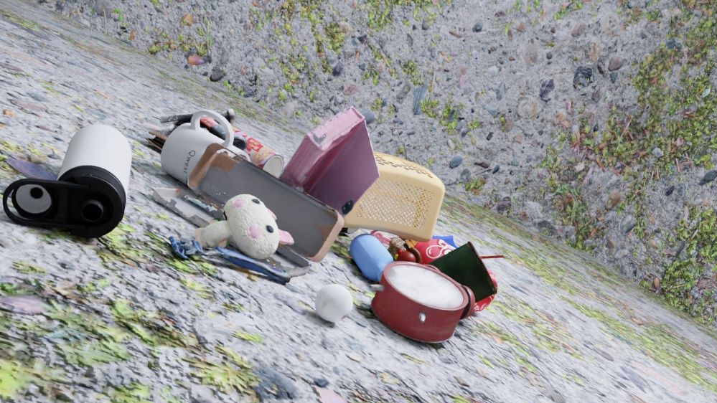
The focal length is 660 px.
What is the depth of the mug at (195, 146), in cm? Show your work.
Opposite edges: (160, 161), (234, 133)
True size across the view ≈ 11.4 cm
Size in pixels = sqrt((234 - 160)^2 + (161 - 133)^2) = 79 px
Depth = focal length * true size / size in pixels = 660 * 11.4 / 79 = 95.2 cm
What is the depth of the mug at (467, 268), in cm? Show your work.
Opposite edges: (450, 251), (478, 302)
True size across the view ≈ 8.5 cm
Size in pixels = sqrt((478 - 450)^2 + (302 - 251)^2) = 58 px
Depth = focal length * true size / size in pixels = 660 * 8.5 / 58 = 96.7 cm
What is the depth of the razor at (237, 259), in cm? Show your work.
Opposite edges: (170, 245), (289, 274)
True size across the view ≈ 13.4 cm
Size in pixels = sqrt((289 - 170)^2 + (274 - 245)^2) = 122 px
Depth = focal length * true size / size in pixels = 660 * 13.4 / 122 = 72.5 cm
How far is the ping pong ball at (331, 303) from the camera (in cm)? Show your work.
Opposite edges: (333, 283), (333, 323)
True size across the view ≈ 4.2 cm
Size in pixels = 323 - 283 = 40 px
Depth = focal length * true size / size in pixels = 660 * 4.2 / 40 = 69.3 cm
